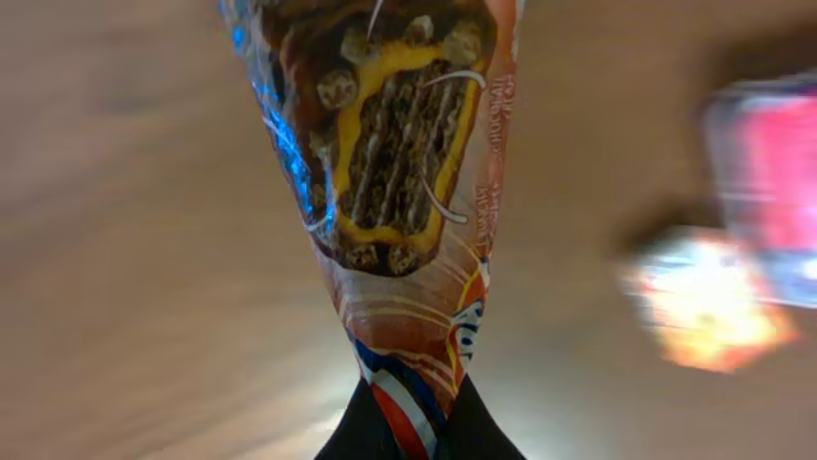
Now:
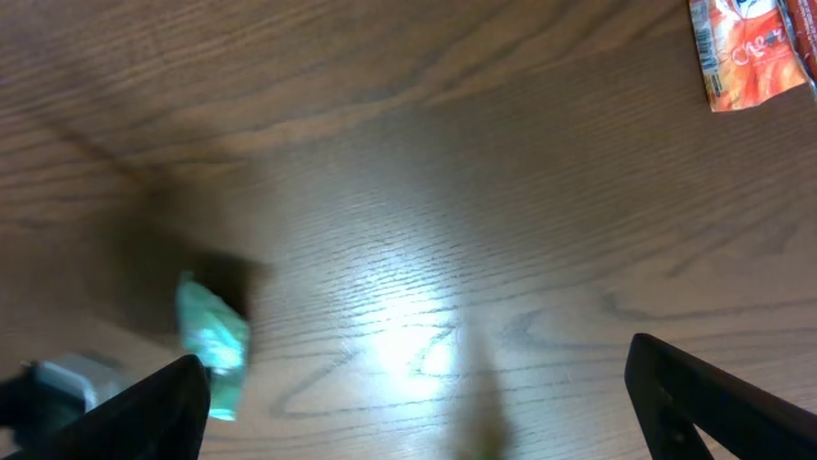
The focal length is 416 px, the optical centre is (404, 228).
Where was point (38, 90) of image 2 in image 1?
out of view
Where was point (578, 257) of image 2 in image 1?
out of view
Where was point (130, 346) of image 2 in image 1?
out of view
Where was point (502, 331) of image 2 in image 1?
out of view
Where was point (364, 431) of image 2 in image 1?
out of view
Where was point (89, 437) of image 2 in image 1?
on the gripper
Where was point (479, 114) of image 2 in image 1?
hidden
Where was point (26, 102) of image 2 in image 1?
out of view
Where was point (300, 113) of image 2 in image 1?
[271, 439]
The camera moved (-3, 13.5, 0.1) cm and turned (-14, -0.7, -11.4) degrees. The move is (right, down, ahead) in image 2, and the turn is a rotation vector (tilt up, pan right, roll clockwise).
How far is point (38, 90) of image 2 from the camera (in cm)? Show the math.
Same point in image 1: out of view, so can't triangulate
Depth ≈ 30.8 cm
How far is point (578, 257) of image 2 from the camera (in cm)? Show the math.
Same point in image 1: out of view, so can't triangulate
Depth ≈ 32.2 cm
